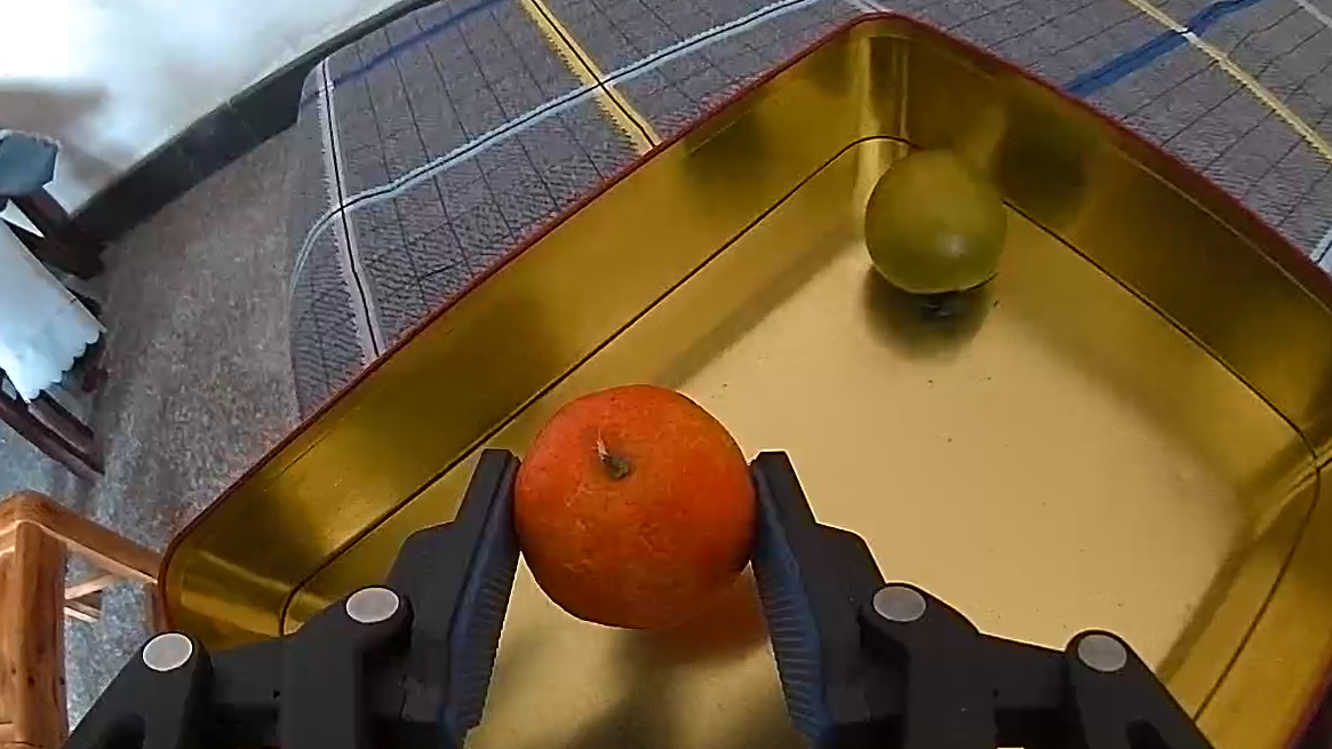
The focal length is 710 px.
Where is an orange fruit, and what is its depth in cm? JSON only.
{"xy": [633, 486], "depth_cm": 10.0}
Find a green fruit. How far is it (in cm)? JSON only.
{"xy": [932, 213], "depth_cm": 15.5}
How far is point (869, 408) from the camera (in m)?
0.164
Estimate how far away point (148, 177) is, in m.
1.443
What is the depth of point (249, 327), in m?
1.176
